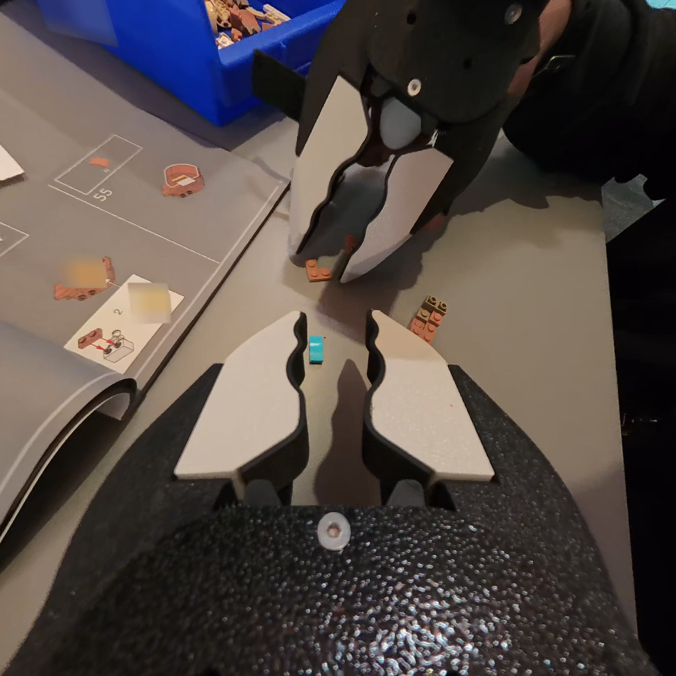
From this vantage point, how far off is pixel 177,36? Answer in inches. Approximately 7.1 inches.
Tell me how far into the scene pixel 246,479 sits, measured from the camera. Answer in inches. I'd estimate 2.5 inches.
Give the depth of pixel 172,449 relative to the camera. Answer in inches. The camera is 2.6 inches from pixel 172,449.
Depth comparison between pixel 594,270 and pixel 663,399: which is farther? Looks like pixel 594,270.
